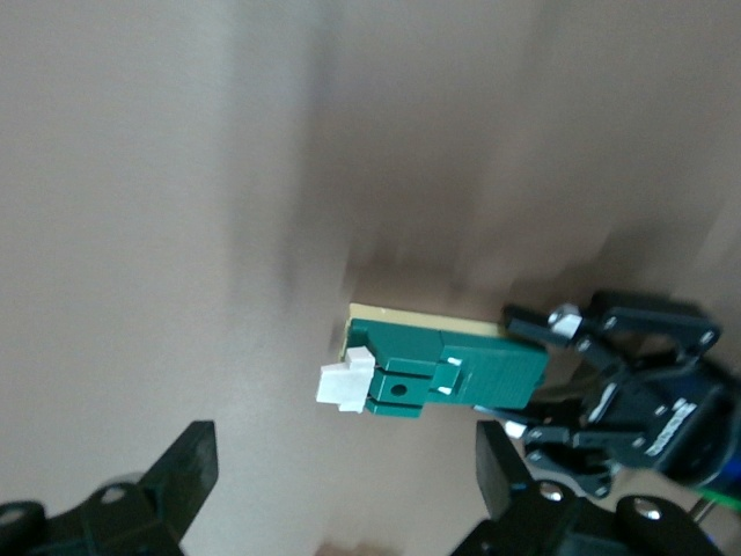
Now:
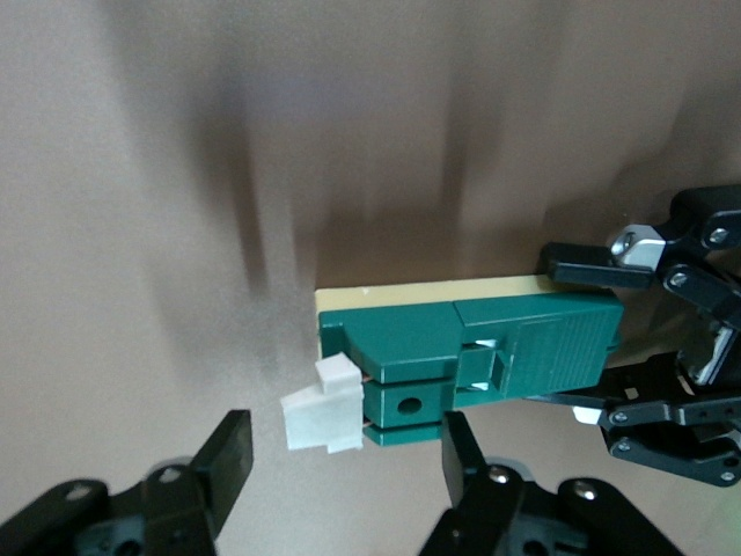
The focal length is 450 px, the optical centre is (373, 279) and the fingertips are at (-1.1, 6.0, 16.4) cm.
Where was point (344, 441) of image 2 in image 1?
[352, 404]
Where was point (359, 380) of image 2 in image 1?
[373, 365]
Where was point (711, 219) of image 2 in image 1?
[610, 310]
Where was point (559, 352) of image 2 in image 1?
[502, 379]
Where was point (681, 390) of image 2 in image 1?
[578, 423]
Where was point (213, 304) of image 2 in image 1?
[280, 298]
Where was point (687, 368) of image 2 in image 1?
[586, 410]
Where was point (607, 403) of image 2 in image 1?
[529, 423]
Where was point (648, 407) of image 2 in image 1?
[555, 430]
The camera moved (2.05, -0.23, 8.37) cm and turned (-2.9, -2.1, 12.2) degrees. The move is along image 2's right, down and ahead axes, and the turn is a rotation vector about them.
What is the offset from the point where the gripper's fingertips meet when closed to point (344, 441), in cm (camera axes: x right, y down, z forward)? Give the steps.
Match in image 1: (352, 404)
Lens distortion: small
Without the rotation = (352, 404) rotated by (2.9, 2.1, -12.2) degrees = (393, 380)
Disparity in y = 380 - 441 = -61 px
Pixels from centre = 380 - 279 = 101 px
Depth = (focal length * move down - pixels from centre * move ahead) / disparity = (450 * (-0.23) - 101 * 8.37) / (-61) = (-103.5 - 845.37) / (-61) = -948.87 / (-61) = 15.6 cm
Right of the camera = (x - centre x) * depth / focal length = (344 - 373) * 15.6 / 450 = -1.0 cm
Down from the camera = (y - centre y) * depth / focal length = (441 - 279) * 15.6 / 450 = 5.6 cm
Offset = (right, down, depth) - fingertips = (-1.0, 5.6, 15.6) - (-1.1, 6.0, 16.4) = (0.1, -0.4, -0.8) cm
Between the fingers? yes
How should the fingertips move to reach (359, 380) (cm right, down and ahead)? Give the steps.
Match in image 1: (373, 365)
Lens distortion: small
Without the rotation = (373, 365) rotated by (2.9, 2.1, -12.2) degrees = (405, 338)
Disparity in x = 405 - 359 = 46 px
Pixels from centre = 405 - 373 = 32 px
Depth = (focal length * move right - pixels from centre * move ahead) / disparity = (450 * 2.05 - 32 * 8.37) / 46 = (922.5 - 267.84) / 46 = 654.66 / 46 = 14.2 cm
Right of the camera = (x - centre x) * depth / focal length = (359 - 373) * 14.2 / 450 = -0.4 cm
Down from the camera = (y - centre y) * depth / focal length = (380 - 279) * 14.2 / 450 = 3.2 cm
Offset = (right, down, depth) - fingertips = (-0.4, 3.2, 14.2) - (-1.1, 6.0, 16.4) = (0.7, -2.8, -2.2) cm
Between the fingers? no
